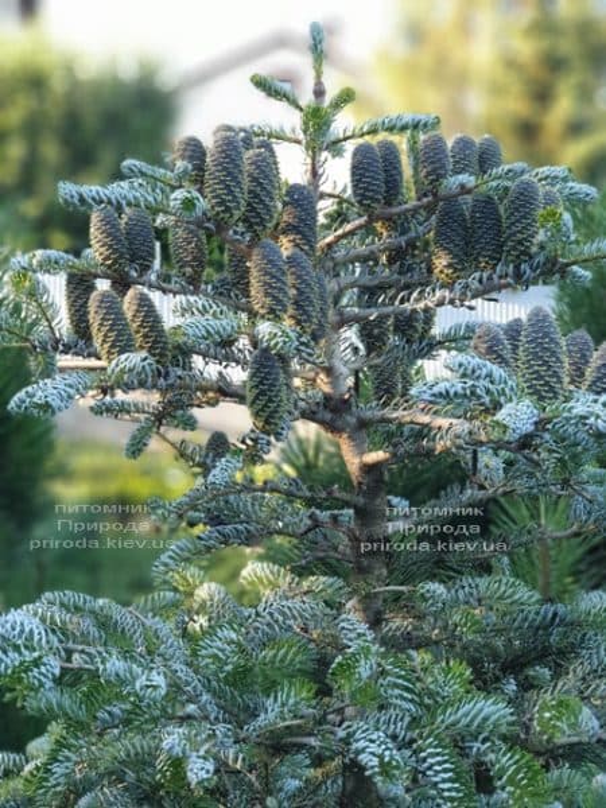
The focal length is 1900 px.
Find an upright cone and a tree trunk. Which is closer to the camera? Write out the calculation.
Upright cone: pixel (542, 357), depth ≈ 120.4 cm
Tree trunk: pixel (366, 524), depth ≈ 136.3 cm
Comparison: 120.4 < 136.3
Closer to the camera: upright cone
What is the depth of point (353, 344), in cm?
140.2
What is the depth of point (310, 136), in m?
1.334
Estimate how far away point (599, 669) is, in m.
1.295
